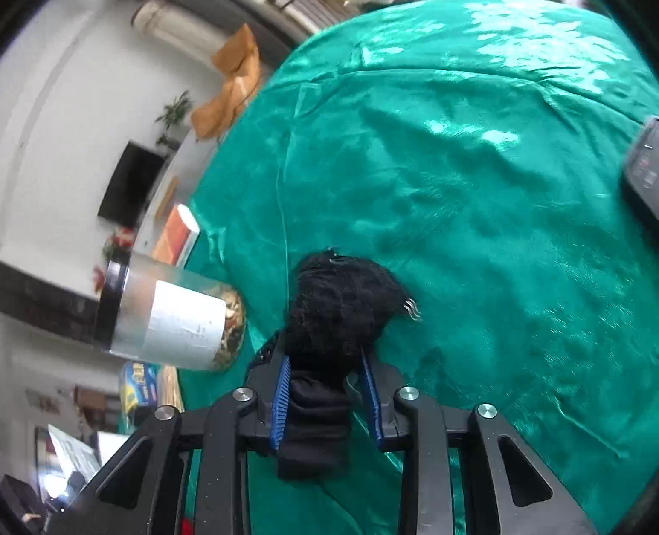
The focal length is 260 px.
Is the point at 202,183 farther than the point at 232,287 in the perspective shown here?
Yes

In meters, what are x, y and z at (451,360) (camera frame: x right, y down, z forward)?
(0.054, 0.041, 0.104)

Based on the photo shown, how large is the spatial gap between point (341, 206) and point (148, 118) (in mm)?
2843

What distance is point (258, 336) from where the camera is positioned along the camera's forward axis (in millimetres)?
192

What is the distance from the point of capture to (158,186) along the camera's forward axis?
2236 millimetres

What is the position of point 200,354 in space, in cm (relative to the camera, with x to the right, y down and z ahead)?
(-9.6, 6.5, 17.3)

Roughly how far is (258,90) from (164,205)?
137.3 cm

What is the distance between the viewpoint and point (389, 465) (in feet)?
0.326

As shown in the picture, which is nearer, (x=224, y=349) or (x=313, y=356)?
(x=313, y=356)

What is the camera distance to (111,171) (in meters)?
1.876

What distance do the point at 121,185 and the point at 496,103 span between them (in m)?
2.999

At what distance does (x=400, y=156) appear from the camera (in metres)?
0.157

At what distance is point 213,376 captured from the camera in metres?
0.223

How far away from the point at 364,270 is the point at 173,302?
0.437 feet

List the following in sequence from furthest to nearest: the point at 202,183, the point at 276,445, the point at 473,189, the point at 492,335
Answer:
the point at 202,183
the point at 473,189
the point at 492,335
the point at 276,445

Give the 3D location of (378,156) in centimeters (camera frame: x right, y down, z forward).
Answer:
(3.4, -7.7, 16.9)

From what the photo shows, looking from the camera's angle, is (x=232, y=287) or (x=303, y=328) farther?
(x=232, y=287)

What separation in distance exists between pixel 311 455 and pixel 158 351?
12.8cm

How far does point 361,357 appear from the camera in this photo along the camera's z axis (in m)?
0.105

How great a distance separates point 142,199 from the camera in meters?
2.192

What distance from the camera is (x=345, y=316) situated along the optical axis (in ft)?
0.349

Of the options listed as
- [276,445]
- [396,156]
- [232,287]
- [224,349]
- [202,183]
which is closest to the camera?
[276,445]
